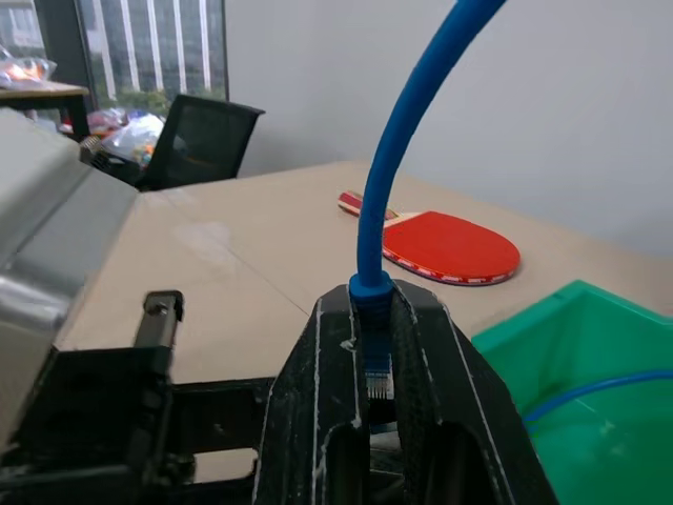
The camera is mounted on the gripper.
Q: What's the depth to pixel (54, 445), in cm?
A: approx. 8.7 centimeters
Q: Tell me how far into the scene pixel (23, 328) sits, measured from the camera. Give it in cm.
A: approx. 6.1 centimeters
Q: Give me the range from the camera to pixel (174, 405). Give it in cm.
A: approx. 12.0 centimeters
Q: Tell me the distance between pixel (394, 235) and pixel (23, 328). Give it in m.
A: approx. 0.440 meters
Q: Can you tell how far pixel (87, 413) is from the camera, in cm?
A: approx. 9.5 centimeters
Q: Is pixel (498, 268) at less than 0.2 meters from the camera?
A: nope
